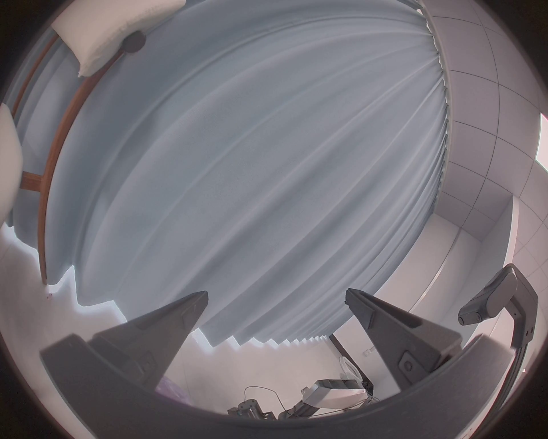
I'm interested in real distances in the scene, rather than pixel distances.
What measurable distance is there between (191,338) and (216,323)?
0.197 metres

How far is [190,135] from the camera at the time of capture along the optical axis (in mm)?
212

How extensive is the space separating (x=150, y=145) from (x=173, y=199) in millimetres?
138

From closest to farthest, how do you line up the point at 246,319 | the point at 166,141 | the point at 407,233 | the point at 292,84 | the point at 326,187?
the point at 166,141, the point at 292,84, the point at 326,187, the point at 246,319, the point at 407,233

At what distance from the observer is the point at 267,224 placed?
1.302ft

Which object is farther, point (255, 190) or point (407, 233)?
point (407, 233)

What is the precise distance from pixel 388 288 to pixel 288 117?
2.504 m

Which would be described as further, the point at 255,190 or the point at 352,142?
the point at 352,142

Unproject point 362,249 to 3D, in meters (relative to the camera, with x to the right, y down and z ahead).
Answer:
(0.462, 0.153, 0.696)

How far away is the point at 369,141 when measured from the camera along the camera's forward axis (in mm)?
391

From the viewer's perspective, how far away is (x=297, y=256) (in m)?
0.517

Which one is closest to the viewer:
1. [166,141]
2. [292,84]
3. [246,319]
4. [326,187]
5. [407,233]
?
[166,141]

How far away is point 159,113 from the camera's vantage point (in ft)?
0.644

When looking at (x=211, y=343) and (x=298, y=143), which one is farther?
(x=211, y=343)

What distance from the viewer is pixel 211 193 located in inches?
11.55

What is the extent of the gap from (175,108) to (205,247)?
0.271 metres

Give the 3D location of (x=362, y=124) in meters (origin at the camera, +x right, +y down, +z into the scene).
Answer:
(0.294, -0.317, 0.394)

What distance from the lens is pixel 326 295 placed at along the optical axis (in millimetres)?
796

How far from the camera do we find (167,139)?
7.29 inches

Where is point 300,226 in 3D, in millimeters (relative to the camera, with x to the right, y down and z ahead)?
(71, 18, 388)

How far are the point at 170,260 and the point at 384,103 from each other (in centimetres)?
84.5

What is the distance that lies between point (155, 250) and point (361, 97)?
652 millimetres

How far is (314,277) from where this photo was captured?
0.636 meters
